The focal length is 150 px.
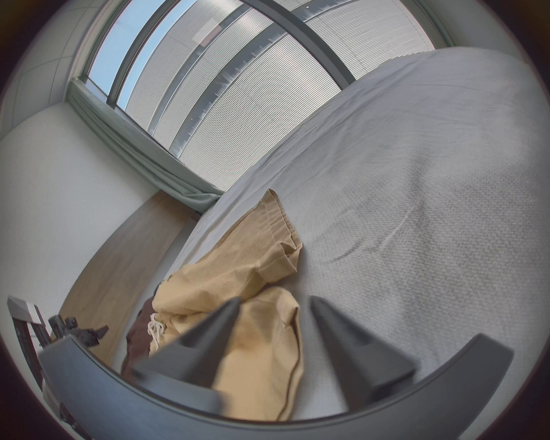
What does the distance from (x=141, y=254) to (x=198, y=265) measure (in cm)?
87.3

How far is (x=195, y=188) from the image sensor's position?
1149 millimetres

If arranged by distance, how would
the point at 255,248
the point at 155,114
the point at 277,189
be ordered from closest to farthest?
the point at 255,248 < the point at 277,189 < the point at 155,114

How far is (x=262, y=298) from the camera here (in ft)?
0.360

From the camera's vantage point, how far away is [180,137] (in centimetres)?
101.9

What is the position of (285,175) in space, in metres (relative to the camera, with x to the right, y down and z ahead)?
(0.025, -0.099, 0.318)

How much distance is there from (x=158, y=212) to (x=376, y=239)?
138.8 cm

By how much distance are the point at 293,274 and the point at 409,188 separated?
4.54 inches

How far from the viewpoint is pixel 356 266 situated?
8.6 cm

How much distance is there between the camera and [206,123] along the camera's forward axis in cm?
96.3

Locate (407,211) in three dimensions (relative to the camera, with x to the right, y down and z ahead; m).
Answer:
(0.088, -0.006, 0.078)

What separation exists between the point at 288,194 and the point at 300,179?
0.035 metres

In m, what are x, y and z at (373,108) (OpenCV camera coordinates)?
(0.198, -0.223, 0.216)

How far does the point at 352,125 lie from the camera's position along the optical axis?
23.4 cm

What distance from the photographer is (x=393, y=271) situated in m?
0.066

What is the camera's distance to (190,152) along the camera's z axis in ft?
3.566

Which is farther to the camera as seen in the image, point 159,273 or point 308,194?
point 159,273

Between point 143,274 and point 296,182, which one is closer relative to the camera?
point 296,182

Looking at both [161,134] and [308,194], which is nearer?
[308,194]

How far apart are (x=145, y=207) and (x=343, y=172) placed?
1.374m

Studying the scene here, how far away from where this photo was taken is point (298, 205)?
0.194 metres

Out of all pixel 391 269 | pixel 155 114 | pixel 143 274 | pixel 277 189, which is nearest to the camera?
pixel 391 269

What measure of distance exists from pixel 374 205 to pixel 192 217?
143.3 centimetres
